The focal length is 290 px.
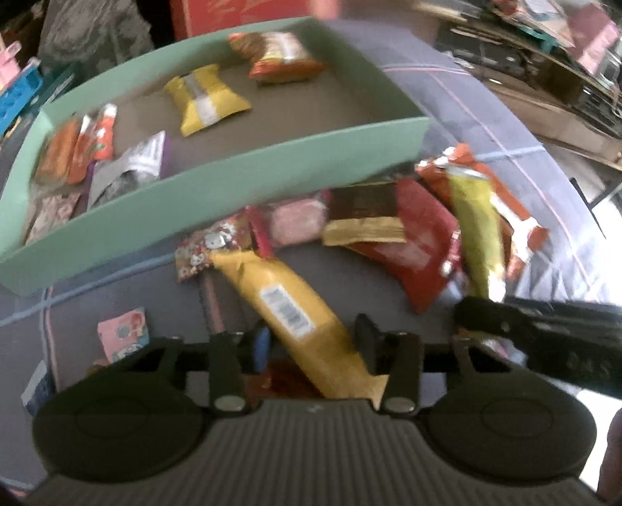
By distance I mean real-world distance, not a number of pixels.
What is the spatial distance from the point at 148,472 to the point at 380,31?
58.5 centimetres

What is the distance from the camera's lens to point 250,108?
0.825 feet

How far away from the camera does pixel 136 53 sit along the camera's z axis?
24.07 inches

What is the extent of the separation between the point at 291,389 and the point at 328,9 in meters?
0.649

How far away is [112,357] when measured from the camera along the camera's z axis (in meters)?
0.140

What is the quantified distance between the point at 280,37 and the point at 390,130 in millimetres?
180

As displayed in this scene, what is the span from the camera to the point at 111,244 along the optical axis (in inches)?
6.61

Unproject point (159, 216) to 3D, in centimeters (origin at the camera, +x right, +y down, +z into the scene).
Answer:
(-10.0, -2.2, 16.8)

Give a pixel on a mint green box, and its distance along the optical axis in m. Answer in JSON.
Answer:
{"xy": [241, 167], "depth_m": 0.162}

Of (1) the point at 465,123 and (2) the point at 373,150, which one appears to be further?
(1) the point at 465,123

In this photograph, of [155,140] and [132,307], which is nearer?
[132,307]

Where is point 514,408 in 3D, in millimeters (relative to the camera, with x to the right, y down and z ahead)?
(47, 37, 48)

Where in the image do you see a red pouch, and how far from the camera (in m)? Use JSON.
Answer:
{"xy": [416, 241], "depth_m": 0.172}

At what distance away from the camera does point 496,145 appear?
257 millimetres

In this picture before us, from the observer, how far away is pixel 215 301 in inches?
6.89

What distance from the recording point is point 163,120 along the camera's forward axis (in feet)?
0.827

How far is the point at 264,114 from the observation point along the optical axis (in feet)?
0.832

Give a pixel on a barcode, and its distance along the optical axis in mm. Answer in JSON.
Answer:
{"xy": [295, 311], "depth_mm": 147}

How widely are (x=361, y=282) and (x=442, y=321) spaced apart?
0.060 m

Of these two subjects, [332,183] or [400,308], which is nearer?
[400,308]

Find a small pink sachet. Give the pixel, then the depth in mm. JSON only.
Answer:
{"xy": [124, 336], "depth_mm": 152}
